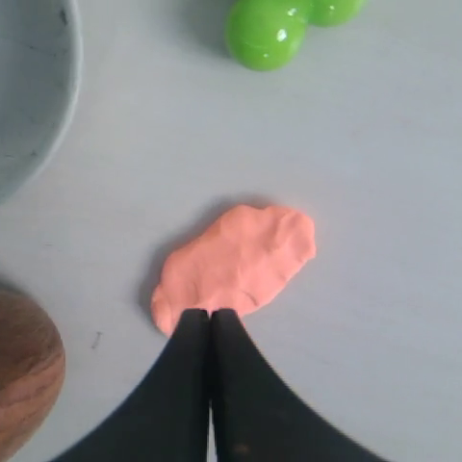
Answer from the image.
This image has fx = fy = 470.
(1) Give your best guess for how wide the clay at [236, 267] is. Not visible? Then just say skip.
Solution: about 4.3 centimetres
